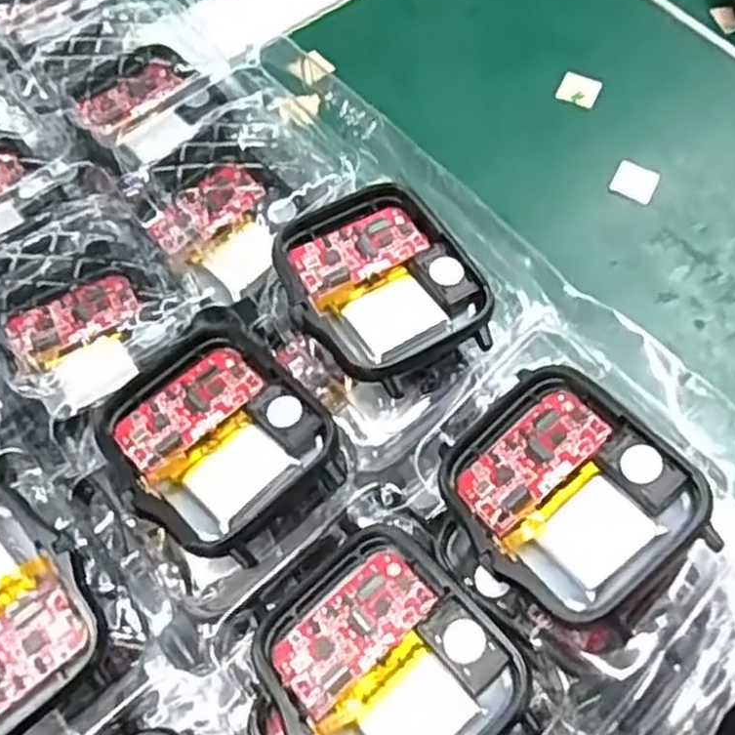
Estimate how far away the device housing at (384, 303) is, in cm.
16.9
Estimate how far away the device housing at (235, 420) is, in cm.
15.9
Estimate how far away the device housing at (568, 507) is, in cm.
14.7
